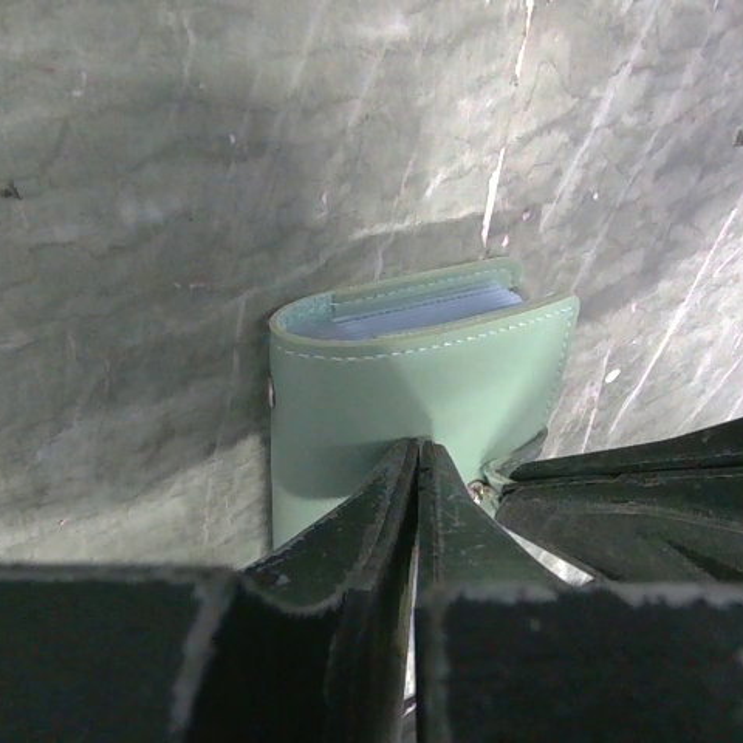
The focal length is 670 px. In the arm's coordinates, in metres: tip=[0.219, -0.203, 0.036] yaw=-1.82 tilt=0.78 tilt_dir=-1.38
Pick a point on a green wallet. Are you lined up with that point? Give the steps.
Green wallet: pixel (421, 356)
Where the gripper would land if lowered vertically: (344, 397)
Error right in the image ≈ 0.002 m
Error up in the image ≈ 0.025 m
Image right, in the arm's axes = (cos(yaw), sin(yaw)) = (cos(-1.82), sin(-1.82)) = (-0.247, -0.969)
Image up, in the arm's axes = (-sin(yaw), cos(yaw)) = (0.969, -0.247)
Move = error right · image right + error up · image up = 0.002 · (-0.247, -0.969) + 0.025 · (0.969, -0.247) = (0.024, -0.008) m
Target = tip + move = (0.219, -0.203) + (0.024, -0.008) = (0.243, -0.211) m
Length of the move = √(0.024² + (-0.008)²) = 0.025 m
Lined up (within 0.02 m)? 0.025 ≥ 0.02, so no
